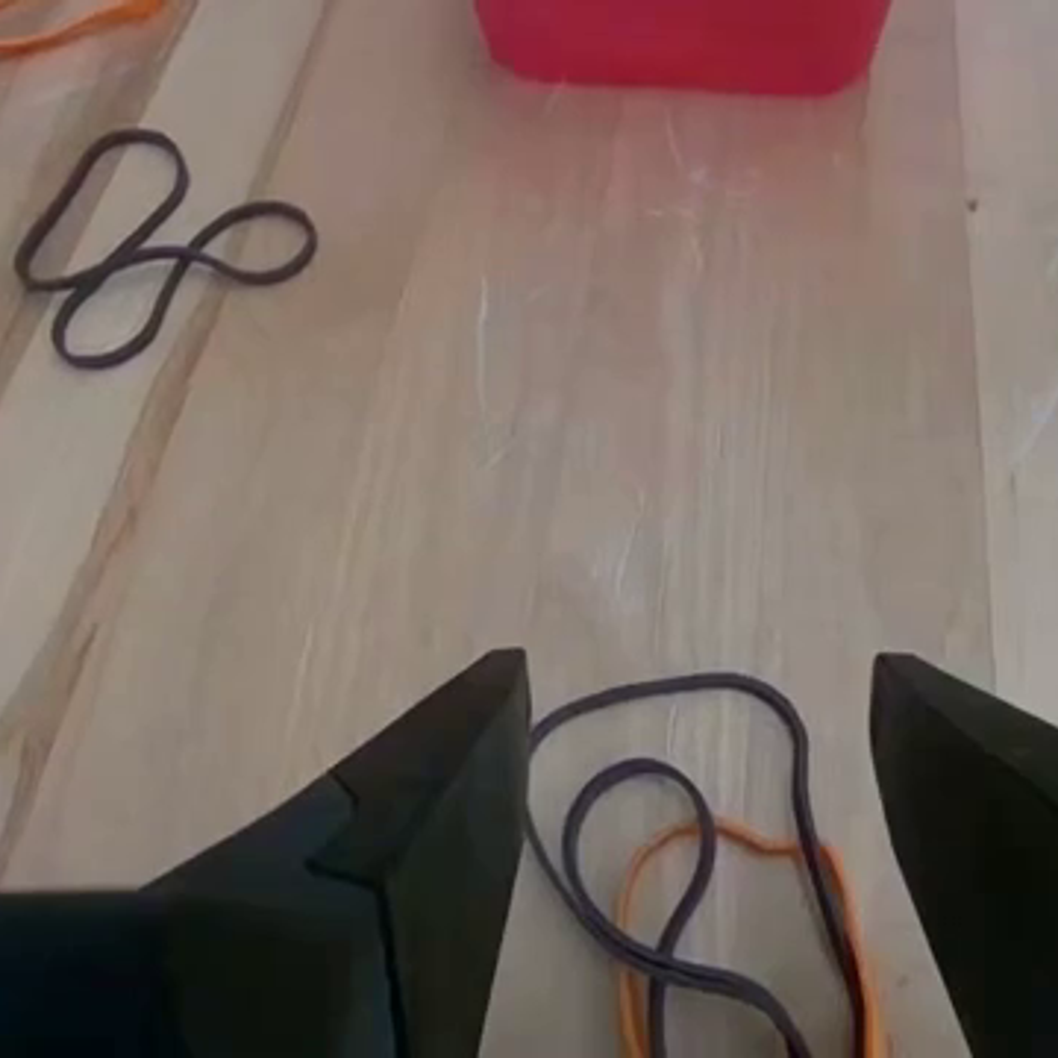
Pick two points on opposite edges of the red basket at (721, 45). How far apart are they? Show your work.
Real size ≈ 10.4 cm
Edges: (492, 47), (874, 47)
Apparent size = 874 - 492 = 382 px
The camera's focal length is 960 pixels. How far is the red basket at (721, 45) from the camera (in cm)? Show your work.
Distance from the camera = focal length × real size / apparent size = 960 × 10.4 / 382 = 26.1 cm
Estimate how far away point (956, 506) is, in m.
0.20
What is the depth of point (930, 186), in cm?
24.8
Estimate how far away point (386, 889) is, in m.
0.06
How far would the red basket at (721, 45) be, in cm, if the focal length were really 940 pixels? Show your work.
Distance from the camera = focal length × real size / apparent size = 940 × 10.4 / 382 = 25.6 cm
